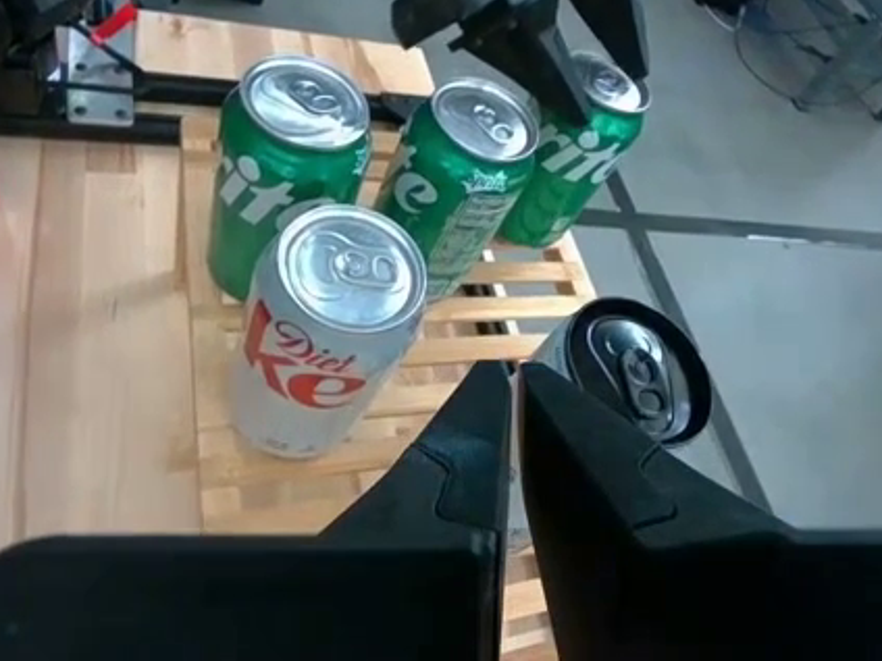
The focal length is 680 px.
1. Give me the width of the Diet Coke can @ (333, 308), please.
Just about 0.058 m.
2. Estimate depth: the silver cola can @ (616, 348).
That's 0.219 m.
3. How much distance separates the camera from the Diet Coke can @ (333, 308)?
Somewhere near 0.230 m.
4. Along the viewing direction, how far away is the green can @ (296, 109)?
0.272 m.
